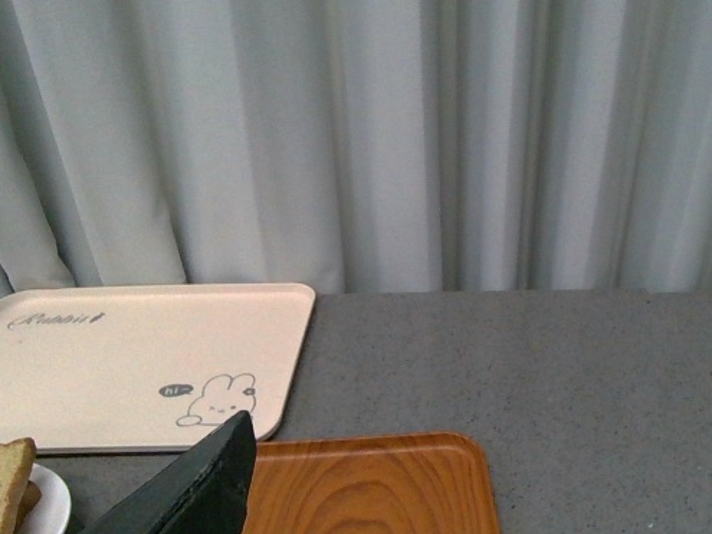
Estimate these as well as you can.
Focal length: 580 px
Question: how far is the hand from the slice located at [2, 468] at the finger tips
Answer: 17.4 inches

